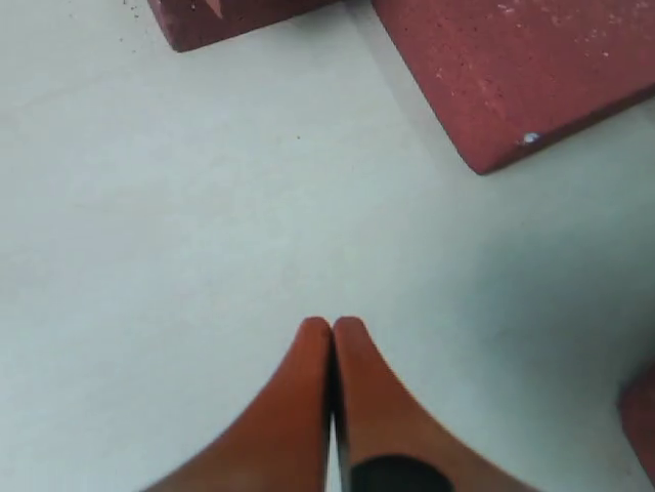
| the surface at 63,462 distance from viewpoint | 20.7 centimeters. |
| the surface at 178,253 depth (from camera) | 23.4 centimeters. |
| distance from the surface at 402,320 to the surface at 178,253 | 11.0 centimeters. |
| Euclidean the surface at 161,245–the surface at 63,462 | 9.6 centimeters. |
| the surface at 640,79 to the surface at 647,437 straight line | 15.7 centimeters. |
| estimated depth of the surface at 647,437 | 22.0 centimeters. |
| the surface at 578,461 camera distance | 23.2 centimeters. |
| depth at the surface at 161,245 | 23.4 centimeters. |
